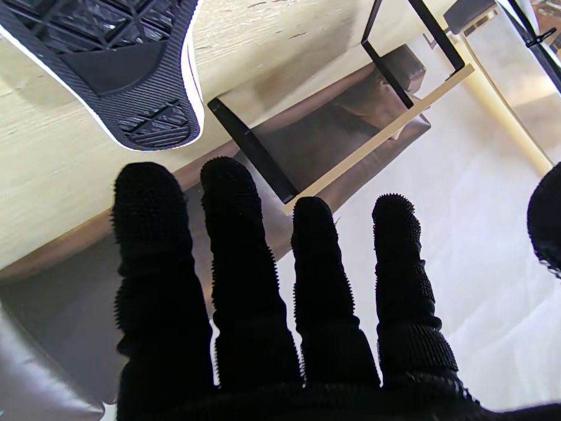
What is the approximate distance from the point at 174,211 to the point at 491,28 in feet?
3.749

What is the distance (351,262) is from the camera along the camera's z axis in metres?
0.577

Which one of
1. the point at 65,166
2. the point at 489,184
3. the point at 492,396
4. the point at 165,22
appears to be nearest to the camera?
the point at 165,22

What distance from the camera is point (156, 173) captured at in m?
0.085

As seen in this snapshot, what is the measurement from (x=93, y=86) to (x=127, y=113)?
0.104ft

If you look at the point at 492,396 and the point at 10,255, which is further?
the point at 492,396

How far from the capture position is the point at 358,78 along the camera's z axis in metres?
0.702

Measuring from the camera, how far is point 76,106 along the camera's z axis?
0.844ft

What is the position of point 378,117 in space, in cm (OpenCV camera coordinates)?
(22.0, -20.6, 69.0)

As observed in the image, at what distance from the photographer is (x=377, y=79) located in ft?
2.361

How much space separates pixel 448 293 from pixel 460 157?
1.108 ft

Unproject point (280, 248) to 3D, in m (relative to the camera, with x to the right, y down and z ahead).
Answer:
(0.003, 0.068, 0.580)

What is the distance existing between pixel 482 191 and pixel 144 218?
0.835 meters

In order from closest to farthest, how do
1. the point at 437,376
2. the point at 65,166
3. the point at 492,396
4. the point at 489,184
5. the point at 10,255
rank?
the point at 437,376 < the point at 65,166 < the point at 10,255 < the point at 492,396 < the point at 489,184

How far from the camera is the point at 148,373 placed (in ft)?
0.246

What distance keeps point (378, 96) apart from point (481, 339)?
0.560 meters

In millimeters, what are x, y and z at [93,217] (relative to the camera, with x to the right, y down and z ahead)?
(-259, 9, 480)

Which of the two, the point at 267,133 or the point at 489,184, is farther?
the point at 489,184

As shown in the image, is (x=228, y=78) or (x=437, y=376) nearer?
(x=437, y=376)

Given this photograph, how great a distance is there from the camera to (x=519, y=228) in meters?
0.737

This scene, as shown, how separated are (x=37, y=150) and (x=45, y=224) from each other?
165 millimetres

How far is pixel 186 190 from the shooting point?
551mm

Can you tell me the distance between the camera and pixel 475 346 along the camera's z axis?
1.943 ft
